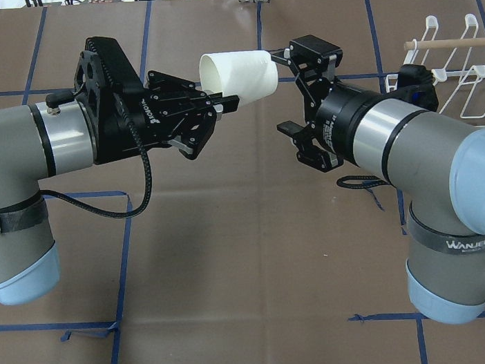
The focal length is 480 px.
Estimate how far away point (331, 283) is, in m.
0.807
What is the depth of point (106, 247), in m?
0.857
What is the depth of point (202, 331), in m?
0.784
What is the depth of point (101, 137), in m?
0.483
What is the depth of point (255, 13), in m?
1.047
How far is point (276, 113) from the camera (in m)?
0.950
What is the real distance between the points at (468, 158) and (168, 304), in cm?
57.3
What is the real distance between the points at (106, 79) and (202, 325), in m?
0.474
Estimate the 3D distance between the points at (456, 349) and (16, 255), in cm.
63.9
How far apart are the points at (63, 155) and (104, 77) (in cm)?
9.0
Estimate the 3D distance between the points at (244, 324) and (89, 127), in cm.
43.6
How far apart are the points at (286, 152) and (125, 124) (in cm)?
45.9
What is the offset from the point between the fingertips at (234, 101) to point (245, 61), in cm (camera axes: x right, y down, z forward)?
1.4, -4.9, -0.4
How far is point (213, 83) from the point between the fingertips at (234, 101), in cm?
6.6
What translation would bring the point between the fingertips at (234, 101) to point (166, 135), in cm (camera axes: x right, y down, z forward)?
-7.1, 5.1, -7.4
